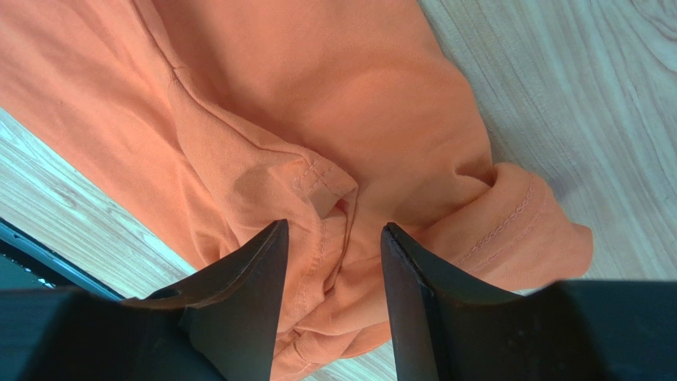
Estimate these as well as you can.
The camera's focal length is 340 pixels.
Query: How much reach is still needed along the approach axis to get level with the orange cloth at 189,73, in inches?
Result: I'd say 1.7 inches.
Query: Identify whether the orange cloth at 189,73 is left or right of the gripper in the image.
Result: The answer is left.
